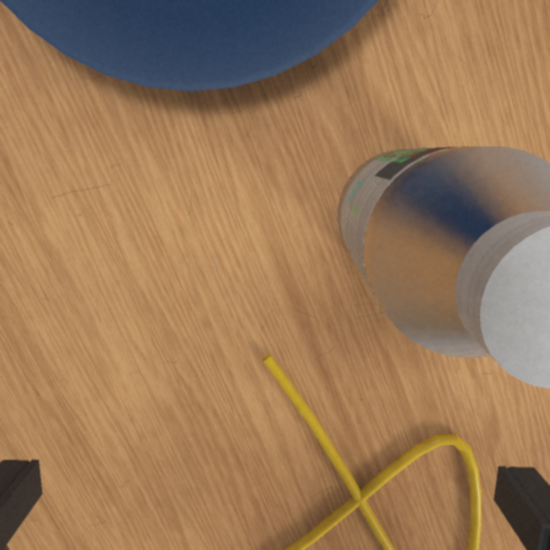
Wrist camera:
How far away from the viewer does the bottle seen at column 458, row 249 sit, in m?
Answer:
Close to 0.097 meters.
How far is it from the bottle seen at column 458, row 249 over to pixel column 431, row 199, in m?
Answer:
It's about 0.016 meters.
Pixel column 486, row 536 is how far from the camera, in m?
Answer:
Around 0.248 meters.
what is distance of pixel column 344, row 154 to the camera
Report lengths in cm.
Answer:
20.3 centimeters, roughly.
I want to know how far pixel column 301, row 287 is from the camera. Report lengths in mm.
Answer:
Roughly 218 millimeters.
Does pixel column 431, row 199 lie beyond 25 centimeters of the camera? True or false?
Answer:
False
